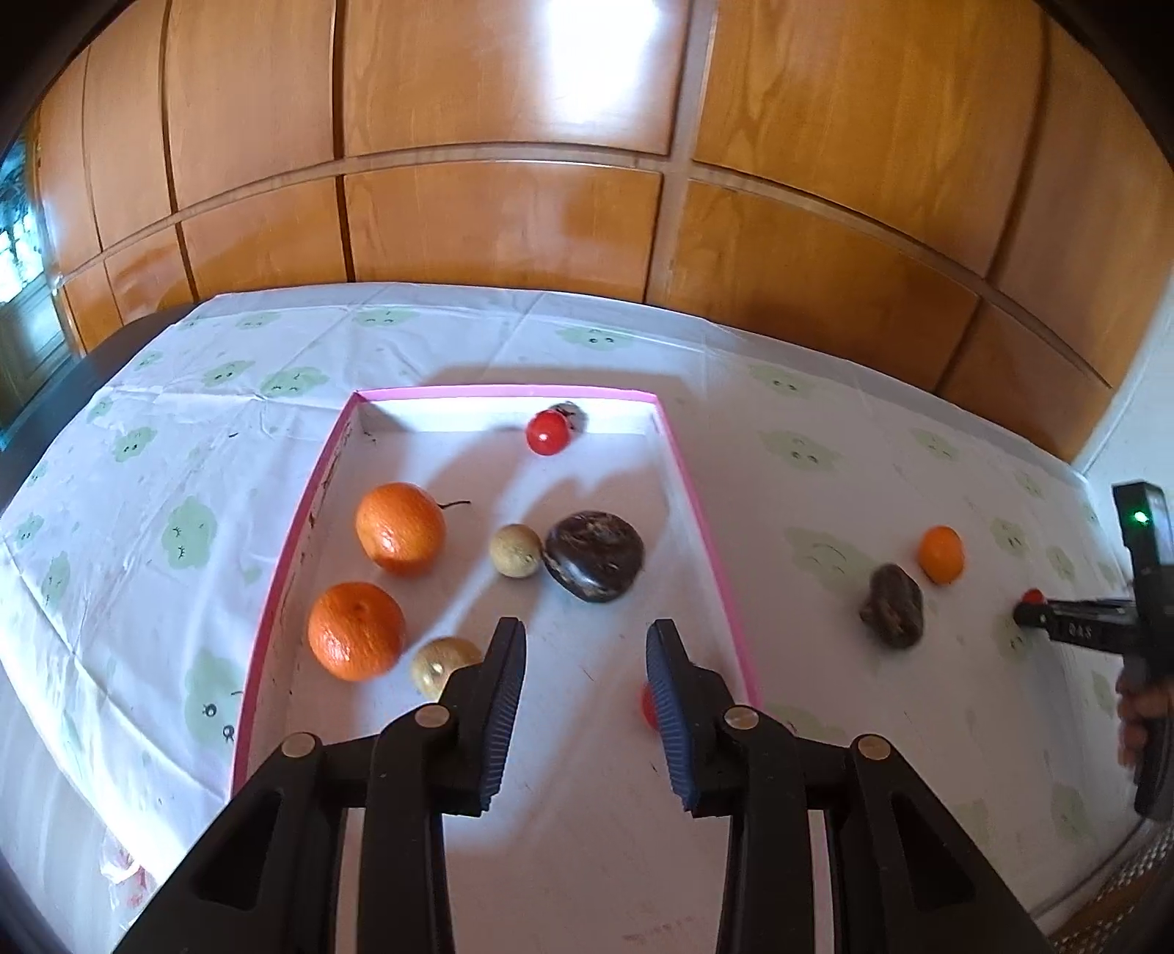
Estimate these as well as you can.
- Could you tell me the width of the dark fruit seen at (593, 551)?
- Roughly 1.6 in
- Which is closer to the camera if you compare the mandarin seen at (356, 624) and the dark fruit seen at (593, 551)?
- The mandarin
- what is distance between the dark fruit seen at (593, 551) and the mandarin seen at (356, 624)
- Roughly 3.9 in
